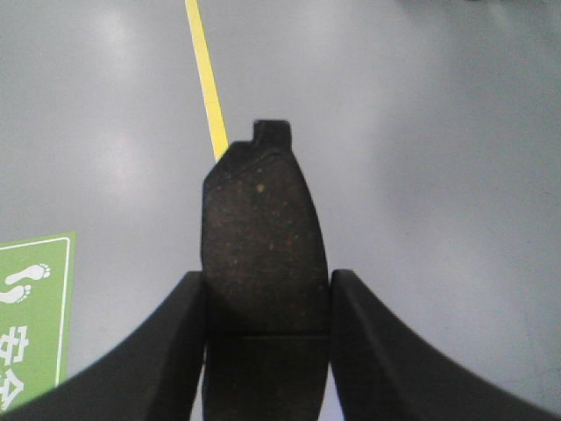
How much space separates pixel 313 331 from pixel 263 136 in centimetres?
5.3

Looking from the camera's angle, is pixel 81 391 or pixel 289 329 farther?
pixel 289 329

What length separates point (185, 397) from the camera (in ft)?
0.283

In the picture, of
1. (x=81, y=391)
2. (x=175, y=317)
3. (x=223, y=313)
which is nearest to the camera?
(x=81, y=391)

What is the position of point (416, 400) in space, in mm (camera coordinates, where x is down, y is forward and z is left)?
(30, 62, -22)

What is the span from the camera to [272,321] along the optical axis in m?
0.110

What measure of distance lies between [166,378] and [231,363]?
0.043m

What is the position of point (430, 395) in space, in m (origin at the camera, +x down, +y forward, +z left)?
(0.030, 0.064, -0.024)

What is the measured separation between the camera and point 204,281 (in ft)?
0.364

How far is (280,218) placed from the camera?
0.112 metres

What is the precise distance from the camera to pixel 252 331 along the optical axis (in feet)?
0.361

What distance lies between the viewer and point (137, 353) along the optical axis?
0.253 feet

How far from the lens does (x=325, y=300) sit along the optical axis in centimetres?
11.0

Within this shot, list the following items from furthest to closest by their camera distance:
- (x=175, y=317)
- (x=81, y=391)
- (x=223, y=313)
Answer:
(x=223, y=313) > (x=175, y=317) > (x=81, y=391)

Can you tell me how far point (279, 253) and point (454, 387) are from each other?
0.174 feet

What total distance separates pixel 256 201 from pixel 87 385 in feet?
0.191

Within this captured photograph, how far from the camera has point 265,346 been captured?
111 millimetres

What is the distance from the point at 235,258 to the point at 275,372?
3.2 centimetres

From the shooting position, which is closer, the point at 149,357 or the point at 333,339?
the point at 149,357

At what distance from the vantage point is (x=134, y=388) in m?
0.066

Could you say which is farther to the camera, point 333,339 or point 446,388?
point 333,339

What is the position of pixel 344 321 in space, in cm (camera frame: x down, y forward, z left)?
(3.0, 10.0, -1.8)

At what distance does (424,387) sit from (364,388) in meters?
0.019
